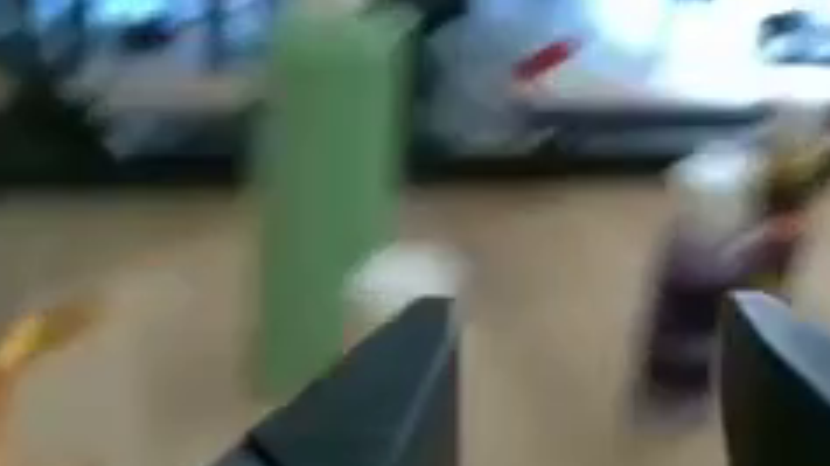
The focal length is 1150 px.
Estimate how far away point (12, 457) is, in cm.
36.7
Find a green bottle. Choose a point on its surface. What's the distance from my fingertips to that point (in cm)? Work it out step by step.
Where the fingertips would meet: at (615, 353), depth: about 10.9 cm
Green bottle: at (337, 92), depth: about 37.2 cm
Forward = object depth - fingertip depth = 37.2 - 10.9 = 26.3 cm
Right of the fingertips: about -6.5 cm
Down from the fingertips: about -4.0 cm
Distance = sqrt(forward^2 + right^2 + down^2) = sqrt(26.3^2 + (-6.5)^2 + (-4.0)^2) = 27.4 cm
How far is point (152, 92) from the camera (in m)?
0.64
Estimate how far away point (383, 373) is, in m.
0.09
